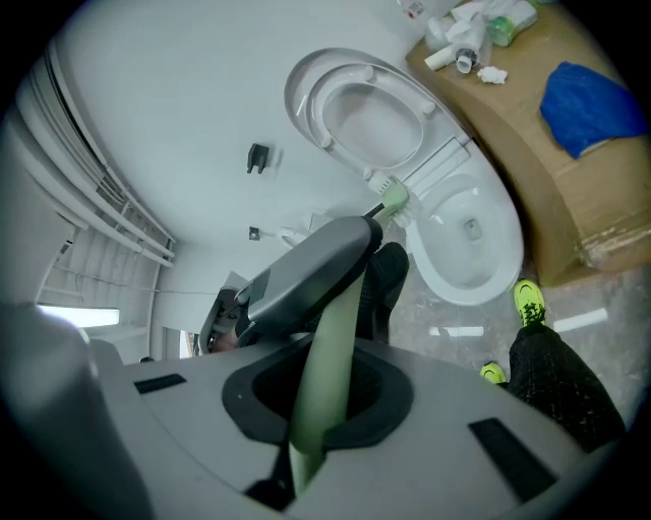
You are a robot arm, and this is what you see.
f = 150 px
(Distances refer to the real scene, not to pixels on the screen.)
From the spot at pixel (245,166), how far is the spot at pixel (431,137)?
About 1.17 m, straight-line.

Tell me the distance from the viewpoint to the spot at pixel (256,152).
Approximately 0.83 m.

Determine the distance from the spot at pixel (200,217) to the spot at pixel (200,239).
Close to 0.99 m.

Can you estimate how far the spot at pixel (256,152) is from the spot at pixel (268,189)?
Approximately 0.43 m.

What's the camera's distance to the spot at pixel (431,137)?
It's 0.37 m away.

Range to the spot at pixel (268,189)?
About 1.25 m from the camera.

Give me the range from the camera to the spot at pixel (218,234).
2.22 m.

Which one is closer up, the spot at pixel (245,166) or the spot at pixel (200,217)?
the spot at pixel (245,166)

